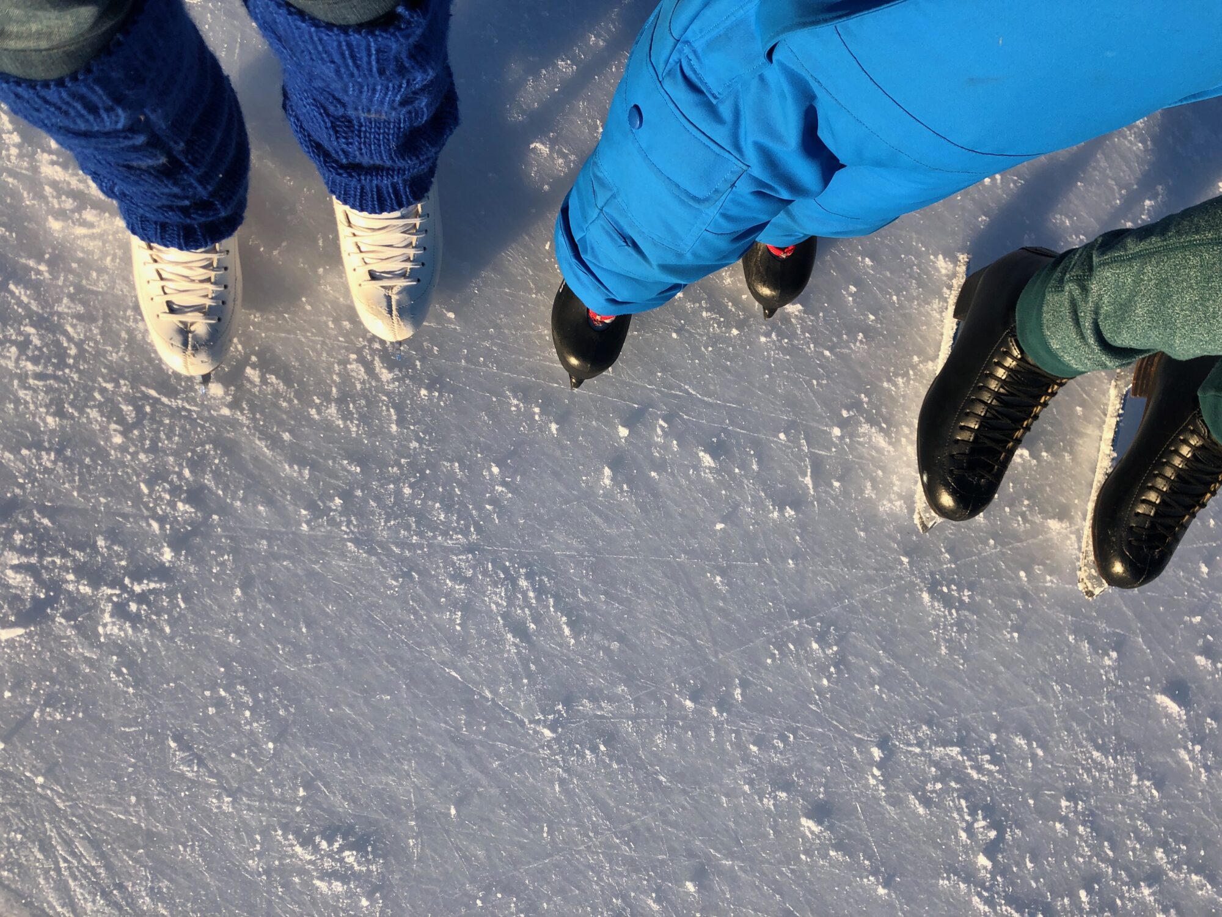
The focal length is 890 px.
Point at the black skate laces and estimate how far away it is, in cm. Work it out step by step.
Position in the image: (1001, 412)
Opposite edges: (970, 475), (1026, 356)
Size in the image = √((1026 - 970)² + (475 - 356)²) = 132 px
True size ≈ 12.8 cm
Distance from the camera = focal length × true size / size in the image = 890 × 12.8 / 132 = 86.3 cm
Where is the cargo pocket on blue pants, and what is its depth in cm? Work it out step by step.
Position in the image: (661, 165)
Opposite edges: (629, 60), (690, 248)
Size in the image = √((690 - 629)² + (248 - 60)²) = 198 px
True size ≈ 14.4 cm
Distance from the camera = focal length × true size / size in the image = 890 × 14.4 / 198 = 64.7 cm
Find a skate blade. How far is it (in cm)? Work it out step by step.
Position in the image: (949, 335)
Opposite edges: (922, 533), (962, 252)
Size in the image = √((962 - 922)² + (533 - 252)²) = 284 px
True size ≈ 30.0 cm
Distance from the camera = focal length × true size / size in the image = 890 × 30.0 / 284 = 94.0 cm
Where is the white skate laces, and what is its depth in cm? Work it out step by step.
Position in the image: (186, 282)
Opposite edges: (140, 252), (223, 299)
Size in the image = √((223 - 140)² + (299 - 252)²) = 95 px
True size ≈ 8.6 cm
Distance from the camera = focal length × true size / size in the image = 890 × 8.6 / 95 = 80.6 cm
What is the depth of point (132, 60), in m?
0.551
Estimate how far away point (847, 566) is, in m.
0.924
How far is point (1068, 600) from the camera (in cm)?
95.3
